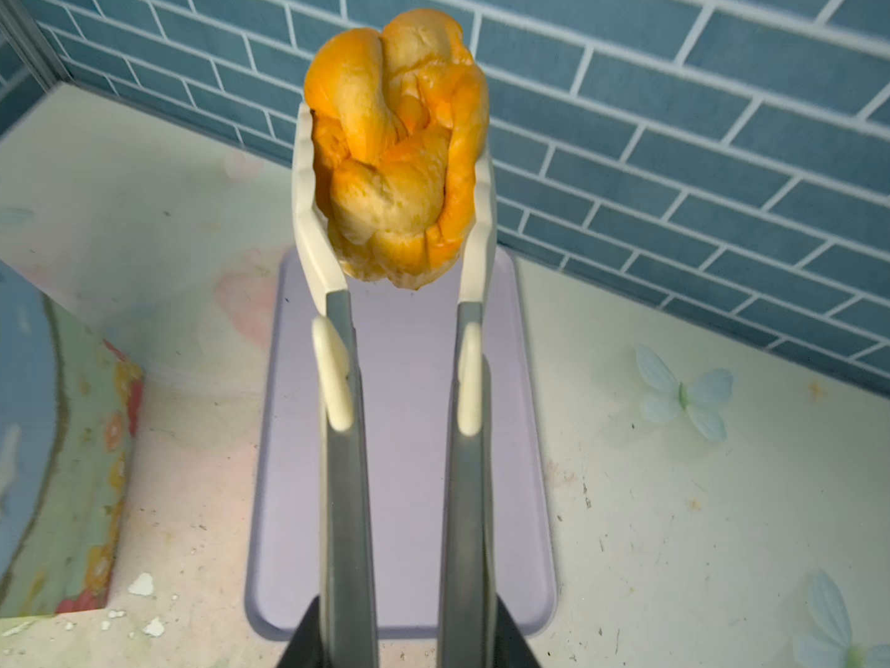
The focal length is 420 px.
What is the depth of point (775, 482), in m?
0.420
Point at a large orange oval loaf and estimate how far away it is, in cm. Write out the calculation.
Location: (396, 86)
Edge pixels: (314, 160), (484, 141)
Apparent size = sqrt((484 - 314)^2 + (160 - 141)^2) = 171 px
True size ≈ 5.1 cm
Depth = focal length * true size / apparent size = 420 * 5.1 / 171 = 12.5 cm
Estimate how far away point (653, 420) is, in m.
0.442
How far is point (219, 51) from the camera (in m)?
0.470
